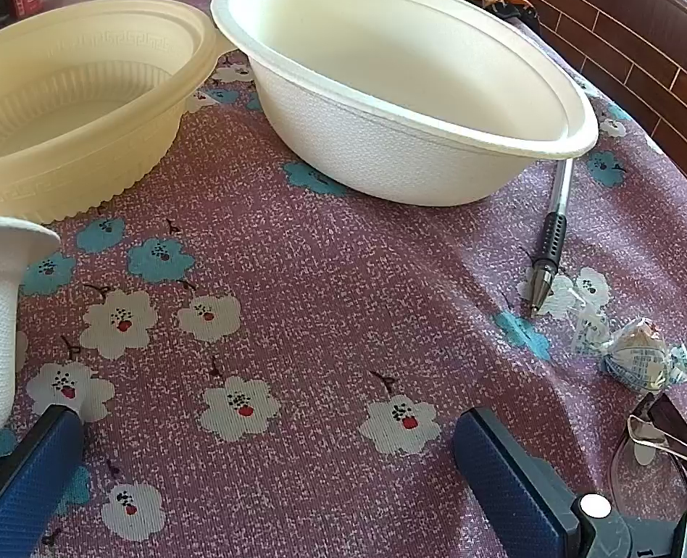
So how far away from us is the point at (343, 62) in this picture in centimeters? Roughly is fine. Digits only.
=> 20
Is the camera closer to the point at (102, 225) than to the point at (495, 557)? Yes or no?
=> No.
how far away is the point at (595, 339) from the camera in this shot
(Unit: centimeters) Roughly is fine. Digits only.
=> 14
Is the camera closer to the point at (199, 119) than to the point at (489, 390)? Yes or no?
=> No.
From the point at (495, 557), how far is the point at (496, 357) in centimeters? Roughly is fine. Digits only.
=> 6
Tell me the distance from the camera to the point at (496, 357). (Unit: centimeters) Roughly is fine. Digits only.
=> 13
